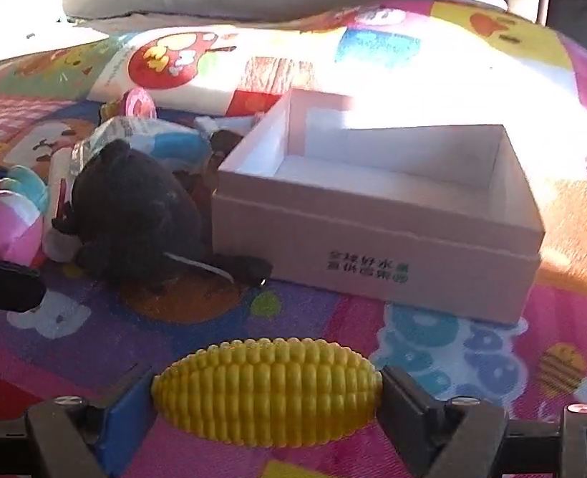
The distance between the lens and point column 228, row 317 is 302 mm.
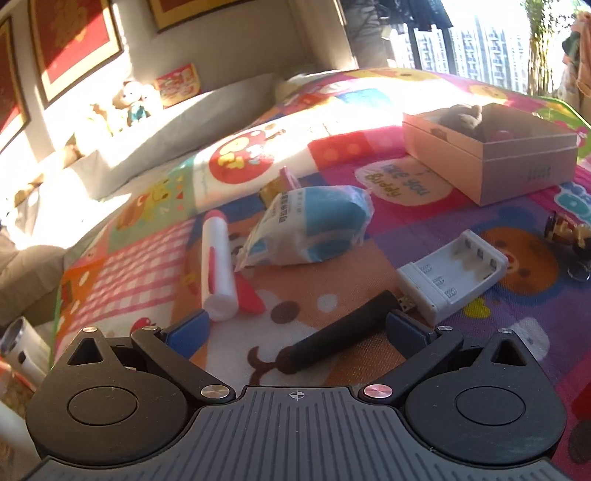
The distance between the lens and point column 335, row 396 is 59 mm.
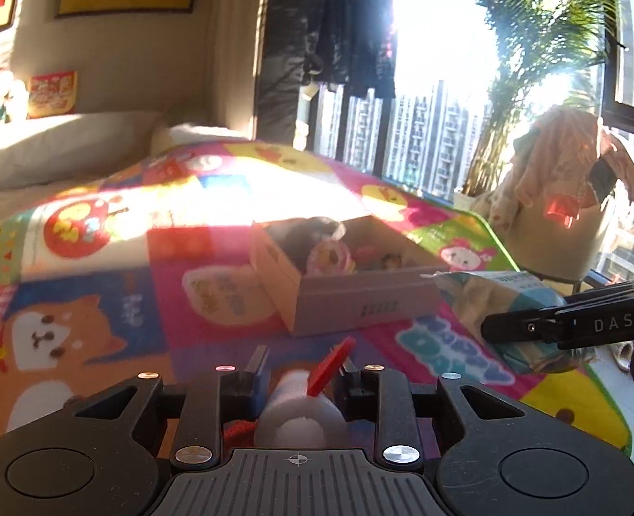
The distance between the lens and point column 68, row 84 is 1147 mm.
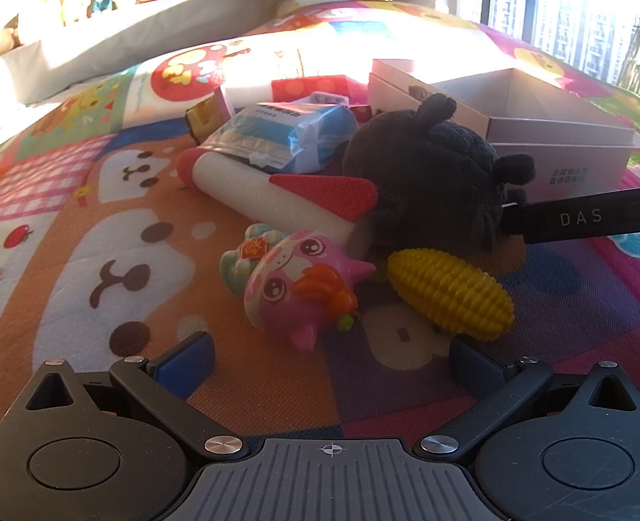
The distance between the lens and point column 616, row 253 is 198 mm.
